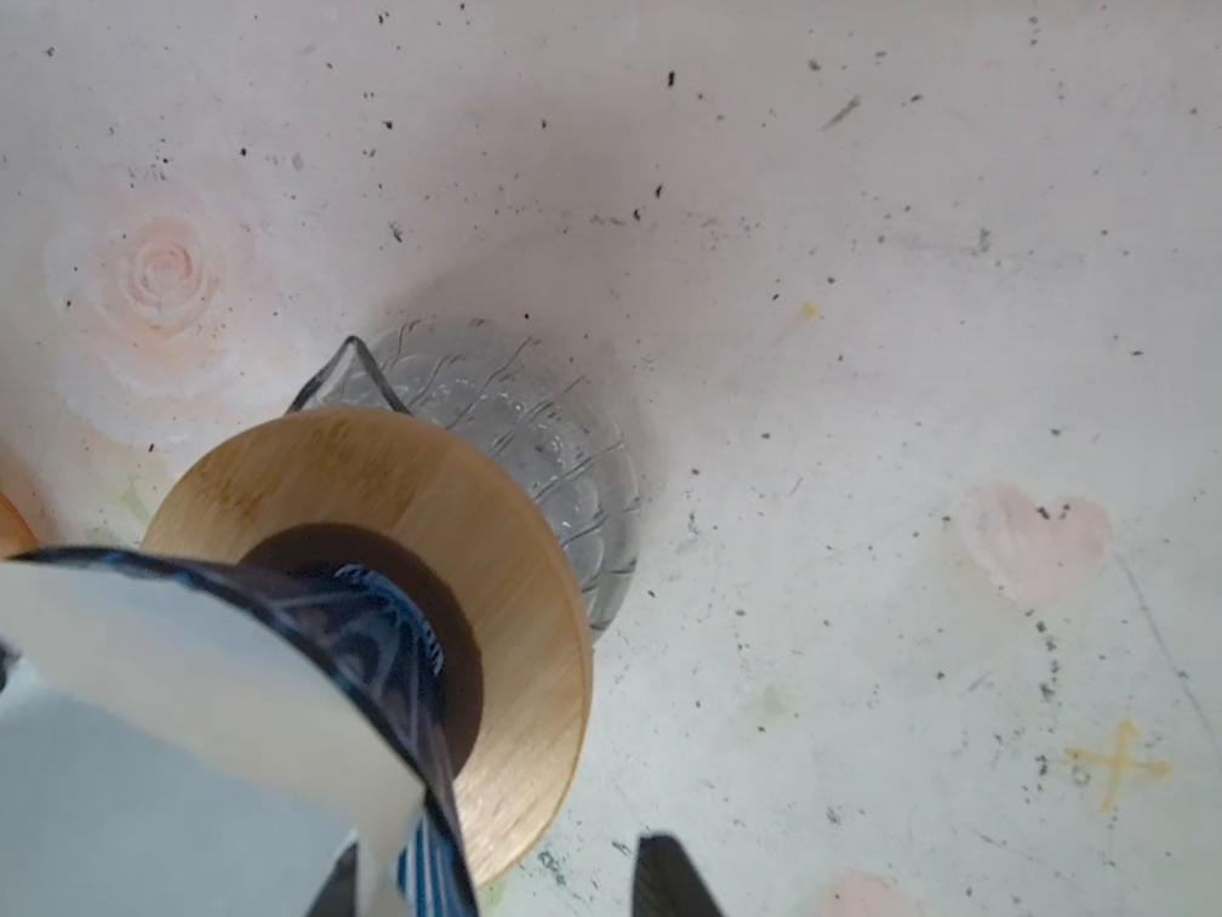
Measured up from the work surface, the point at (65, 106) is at 0.0 cm.
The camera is 25.0 cm above the work surface.
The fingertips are 16.9 cm off the work surface.
